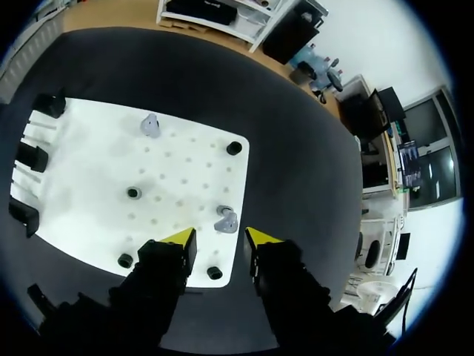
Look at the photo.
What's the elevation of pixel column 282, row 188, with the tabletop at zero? 0.0 in
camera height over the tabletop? 5.7 in
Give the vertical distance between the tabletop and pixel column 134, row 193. 0.6 in
